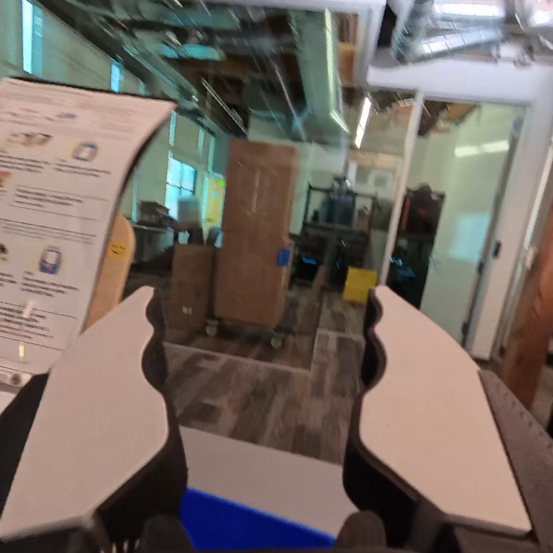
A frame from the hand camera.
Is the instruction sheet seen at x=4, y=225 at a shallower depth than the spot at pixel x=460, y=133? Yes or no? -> Yes.
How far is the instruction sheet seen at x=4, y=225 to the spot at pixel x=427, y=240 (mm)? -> 4673
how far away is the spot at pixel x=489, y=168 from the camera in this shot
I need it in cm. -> 403.6
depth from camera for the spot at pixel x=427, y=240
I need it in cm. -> 465.0
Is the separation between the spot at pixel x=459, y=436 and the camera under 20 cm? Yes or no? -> Yes.
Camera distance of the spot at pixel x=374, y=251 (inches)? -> 186.4
